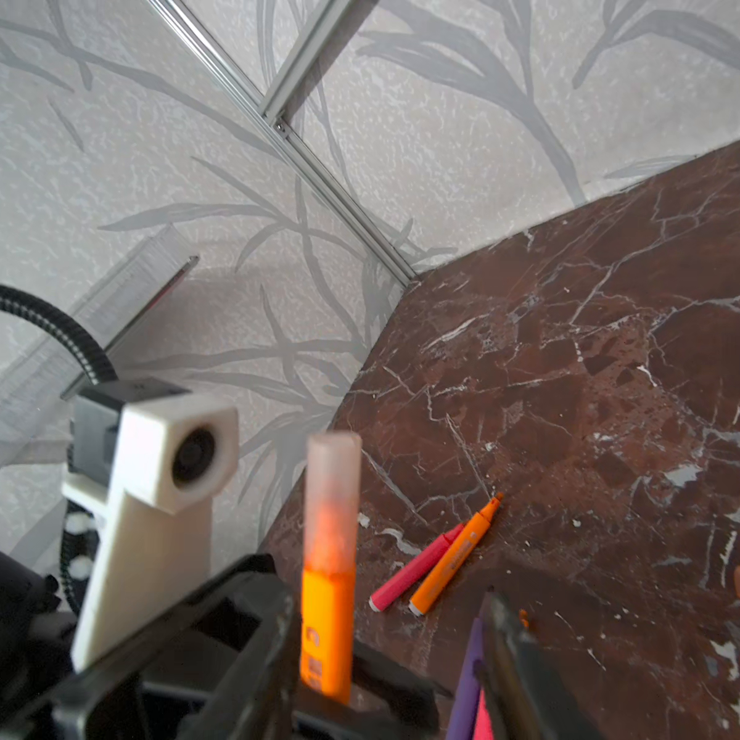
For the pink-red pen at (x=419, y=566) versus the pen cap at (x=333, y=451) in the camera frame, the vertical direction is down.
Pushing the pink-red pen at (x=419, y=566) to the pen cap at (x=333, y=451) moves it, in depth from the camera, closer
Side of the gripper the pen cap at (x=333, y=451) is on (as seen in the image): left
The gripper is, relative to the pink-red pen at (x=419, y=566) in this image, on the left.
